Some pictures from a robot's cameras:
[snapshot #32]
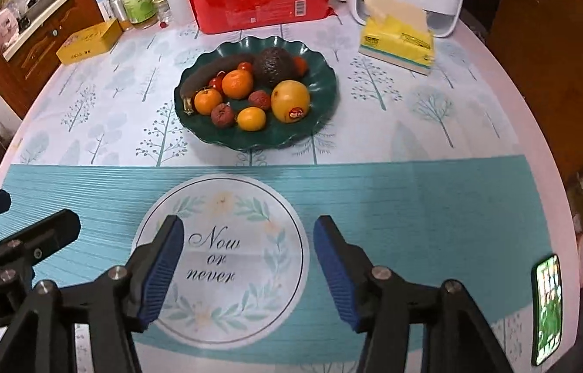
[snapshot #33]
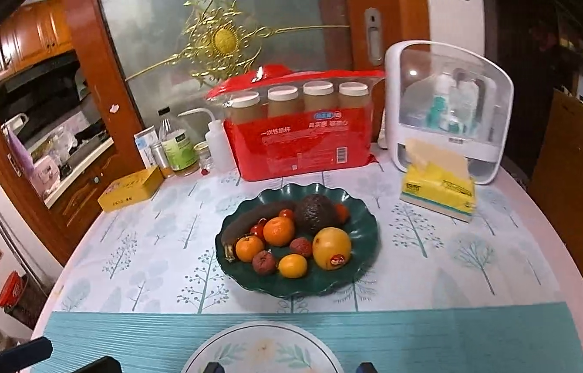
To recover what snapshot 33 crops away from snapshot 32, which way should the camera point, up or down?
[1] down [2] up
1
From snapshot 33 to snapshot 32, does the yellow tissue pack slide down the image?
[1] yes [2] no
2
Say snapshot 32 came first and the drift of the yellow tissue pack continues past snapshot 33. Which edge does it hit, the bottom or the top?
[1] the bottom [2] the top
1
